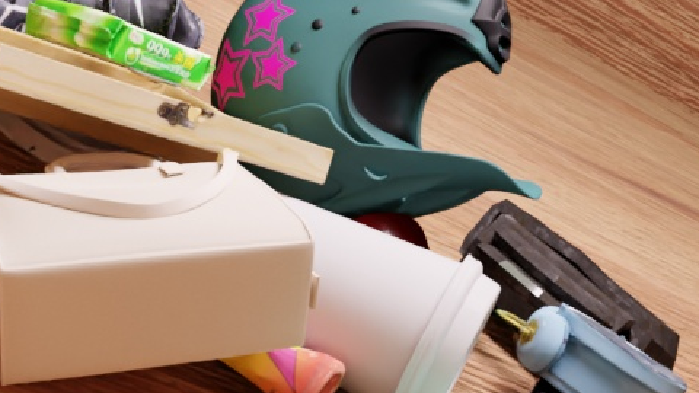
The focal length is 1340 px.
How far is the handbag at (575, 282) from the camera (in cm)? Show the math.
Opposite edges: (473, 227), (672, 368)
Physical size ≈ 21.8 cm
Size in the image = √((672 − 473)² + (368 − 227)²) = 244 px
Distance = focal length × physical size ÷ size in the image = 1340 × 21.8 ÷ 244 = 119.7 cm
